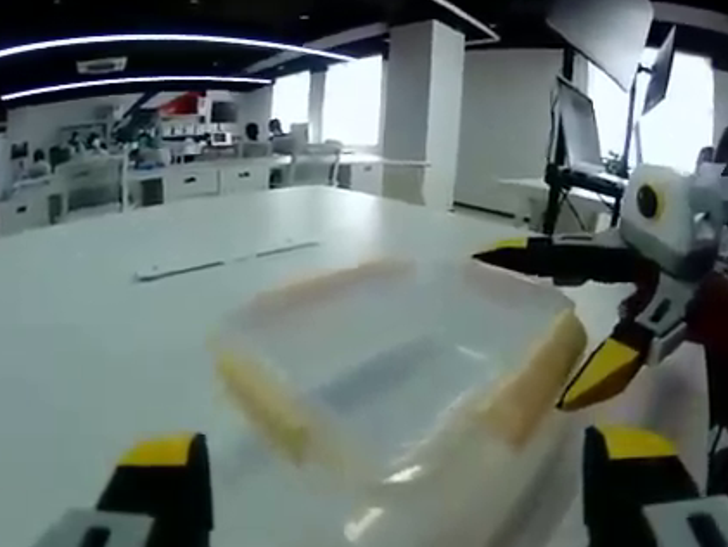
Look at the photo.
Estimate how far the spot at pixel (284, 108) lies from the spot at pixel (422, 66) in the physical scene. Roughly 271 centimetres.
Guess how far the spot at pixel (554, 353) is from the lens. Roughly 16 centimetres.
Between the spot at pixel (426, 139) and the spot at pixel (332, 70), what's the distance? Roughly 244 centimetres.
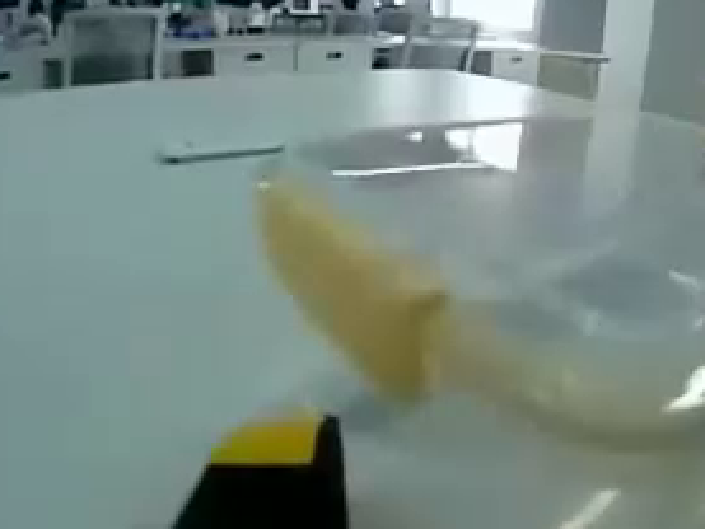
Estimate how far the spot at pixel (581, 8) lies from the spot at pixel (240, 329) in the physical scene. Roughly 478 centimetres.
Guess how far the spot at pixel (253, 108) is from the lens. Roughly 68 centimetres.
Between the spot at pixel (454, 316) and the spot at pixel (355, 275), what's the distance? Roughly 2 centimetres.
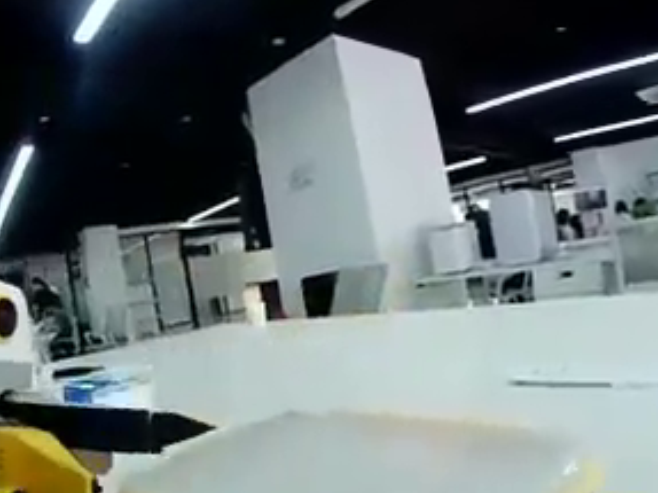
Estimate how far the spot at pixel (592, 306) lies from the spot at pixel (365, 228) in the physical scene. Roughly 243 centimetres.
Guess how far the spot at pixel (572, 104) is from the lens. Roughly 558 centimetres.
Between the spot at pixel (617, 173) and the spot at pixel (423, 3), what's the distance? Roughly 435 centimetres.
